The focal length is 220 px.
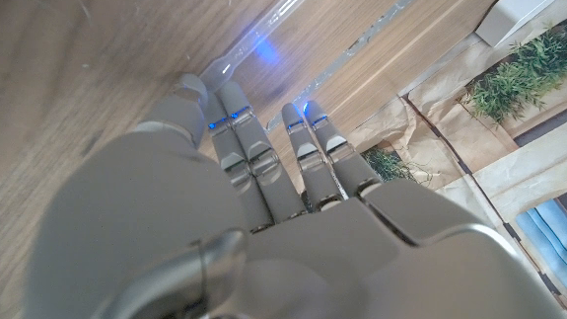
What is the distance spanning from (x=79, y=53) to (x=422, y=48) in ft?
1.243

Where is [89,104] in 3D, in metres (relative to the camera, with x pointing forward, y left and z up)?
(0.113, 0.096, 0.025)

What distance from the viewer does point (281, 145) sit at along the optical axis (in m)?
0.300

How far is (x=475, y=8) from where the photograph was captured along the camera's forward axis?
12.25 inches

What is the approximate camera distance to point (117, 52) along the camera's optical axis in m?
0.102

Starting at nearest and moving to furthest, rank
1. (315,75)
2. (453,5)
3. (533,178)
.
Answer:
(315,75)
(453,5)
(533,178)

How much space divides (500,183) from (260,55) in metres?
0.421

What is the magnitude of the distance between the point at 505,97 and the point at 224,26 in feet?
1.520

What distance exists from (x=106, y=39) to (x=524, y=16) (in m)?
0.508

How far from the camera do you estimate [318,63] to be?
0.645 ft

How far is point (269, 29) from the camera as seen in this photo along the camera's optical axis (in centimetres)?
13.8

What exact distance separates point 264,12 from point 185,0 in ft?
0.143

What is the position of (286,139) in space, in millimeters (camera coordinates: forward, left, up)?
(291, -4, 24)

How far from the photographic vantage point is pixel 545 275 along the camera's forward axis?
0.312 metres

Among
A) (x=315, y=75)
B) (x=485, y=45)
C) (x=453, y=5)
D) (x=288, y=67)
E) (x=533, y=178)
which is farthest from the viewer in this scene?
(x=485, y=45)

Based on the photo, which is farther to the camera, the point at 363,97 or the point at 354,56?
the point at 363,97

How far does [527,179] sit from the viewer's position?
33.1cm

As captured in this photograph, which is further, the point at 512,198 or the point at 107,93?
the point at 512,198

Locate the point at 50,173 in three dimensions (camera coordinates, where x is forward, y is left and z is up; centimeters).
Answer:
(13.2, 13.4, -0.7)

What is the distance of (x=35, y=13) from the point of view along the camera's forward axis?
0.079 m

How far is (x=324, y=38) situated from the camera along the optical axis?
0.173m

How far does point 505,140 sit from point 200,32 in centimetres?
46.0

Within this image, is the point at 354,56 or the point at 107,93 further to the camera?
the point at 354,56
